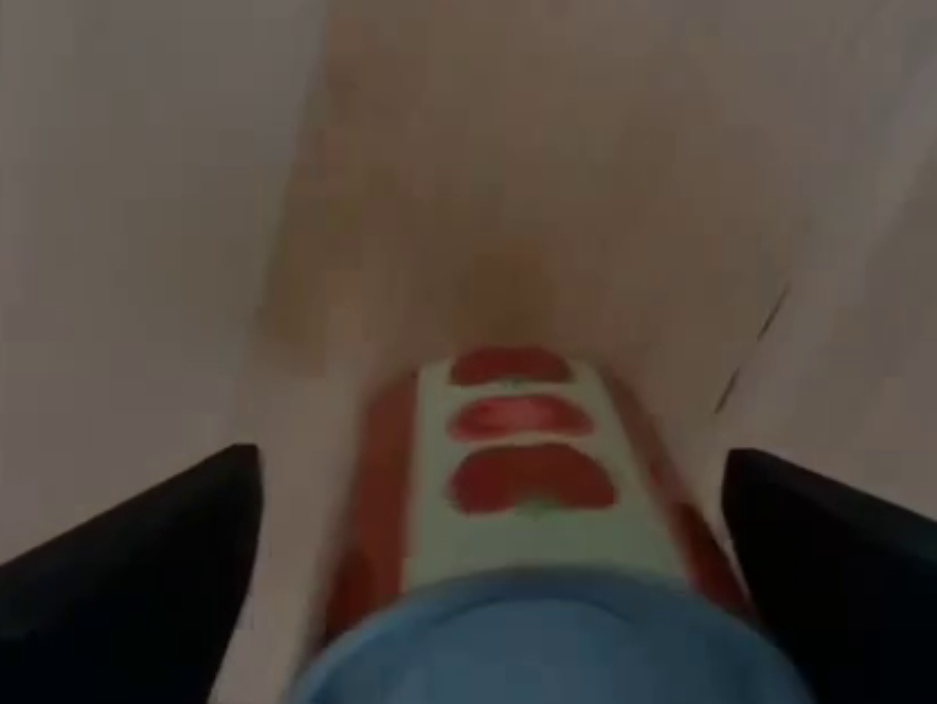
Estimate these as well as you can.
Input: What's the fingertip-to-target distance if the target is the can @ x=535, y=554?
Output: 33 millimetres
